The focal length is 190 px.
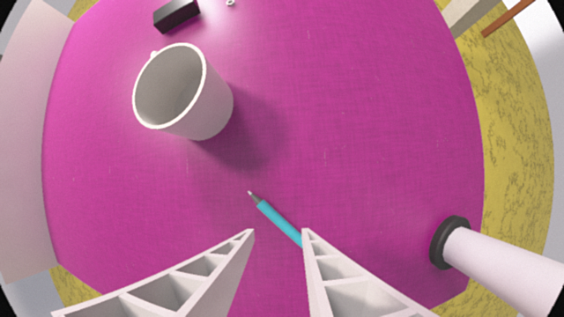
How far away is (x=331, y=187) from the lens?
0.22 metres

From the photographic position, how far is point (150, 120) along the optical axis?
0.547ft

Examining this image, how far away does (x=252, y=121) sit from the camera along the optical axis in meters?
0.23

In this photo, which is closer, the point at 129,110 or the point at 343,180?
the point at 343,180

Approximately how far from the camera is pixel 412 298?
0.20 meters

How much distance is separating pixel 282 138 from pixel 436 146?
223 mm

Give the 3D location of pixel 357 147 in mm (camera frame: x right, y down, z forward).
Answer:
(92, -13, 221)

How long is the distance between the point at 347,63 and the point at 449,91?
0.617ft

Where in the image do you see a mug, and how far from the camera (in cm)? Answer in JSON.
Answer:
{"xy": [176, 91], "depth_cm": 22.3}

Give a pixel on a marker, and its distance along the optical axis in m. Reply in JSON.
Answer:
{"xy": [278, 219], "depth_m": 0.211}

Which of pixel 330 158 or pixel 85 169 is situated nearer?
pixel 330 158

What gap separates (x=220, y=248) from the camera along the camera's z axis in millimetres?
89

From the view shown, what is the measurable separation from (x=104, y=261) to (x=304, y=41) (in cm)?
55.1

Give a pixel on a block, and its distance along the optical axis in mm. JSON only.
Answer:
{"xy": [174, 14], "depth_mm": 216}

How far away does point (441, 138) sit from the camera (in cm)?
21.4

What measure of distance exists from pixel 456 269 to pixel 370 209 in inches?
9.70

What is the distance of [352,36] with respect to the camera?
227mm

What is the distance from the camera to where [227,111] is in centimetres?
21.7

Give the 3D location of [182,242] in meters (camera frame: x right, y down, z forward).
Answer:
(-0.140, 0.119, 0.228)

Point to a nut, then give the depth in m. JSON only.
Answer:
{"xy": [230, 3], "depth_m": 0.239}
